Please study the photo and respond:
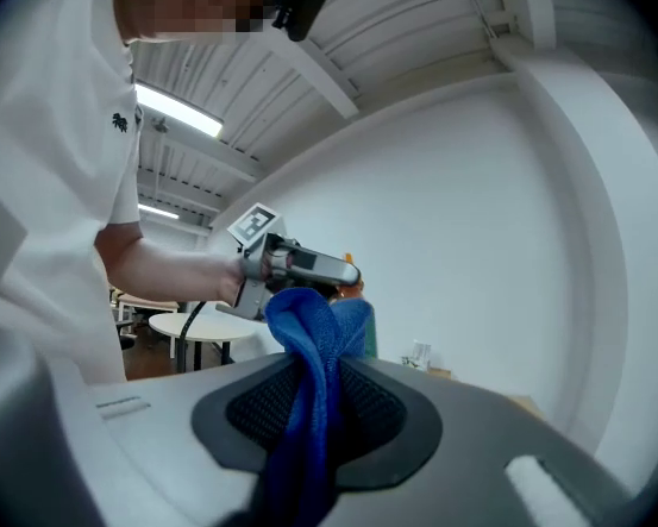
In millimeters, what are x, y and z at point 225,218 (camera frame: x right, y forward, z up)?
(-2067, 3231, 917)

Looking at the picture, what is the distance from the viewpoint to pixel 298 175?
74.56 inches

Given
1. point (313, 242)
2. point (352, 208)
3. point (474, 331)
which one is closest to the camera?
point (474, 331)

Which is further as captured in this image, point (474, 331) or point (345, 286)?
point (474, 331)

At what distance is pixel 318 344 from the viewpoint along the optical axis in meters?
0.100

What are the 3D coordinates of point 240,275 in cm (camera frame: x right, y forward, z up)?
(-11.2, 21.3, -1.5)

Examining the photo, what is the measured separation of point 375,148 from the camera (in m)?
1.295

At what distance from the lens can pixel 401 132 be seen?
46.17 inches

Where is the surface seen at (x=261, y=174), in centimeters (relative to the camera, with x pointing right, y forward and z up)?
(-101.0, 244.4, 135.3)

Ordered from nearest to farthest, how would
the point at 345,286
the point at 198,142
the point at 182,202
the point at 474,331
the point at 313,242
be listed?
1. the point at 345,286
2. the point at 474,331
3. the point at 313,242
4. the point at 198,142
5. the point at 182,202

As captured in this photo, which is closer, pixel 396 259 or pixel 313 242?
pixel 396 259

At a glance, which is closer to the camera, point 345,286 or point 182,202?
point 345,286

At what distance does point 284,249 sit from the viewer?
0.705ft

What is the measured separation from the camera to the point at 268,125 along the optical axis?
1782 millimetres

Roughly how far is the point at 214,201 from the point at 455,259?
14.167ft

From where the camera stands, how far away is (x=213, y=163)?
79.64 inches

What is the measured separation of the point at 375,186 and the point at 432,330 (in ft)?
3.265

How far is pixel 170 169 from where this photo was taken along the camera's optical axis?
8.040 ft

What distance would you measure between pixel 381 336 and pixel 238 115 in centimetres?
260.4

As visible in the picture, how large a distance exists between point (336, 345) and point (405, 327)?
0.941m

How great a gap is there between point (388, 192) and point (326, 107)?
127.2 centimetres

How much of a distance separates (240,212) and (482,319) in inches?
125.54

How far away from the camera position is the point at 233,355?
1932mm
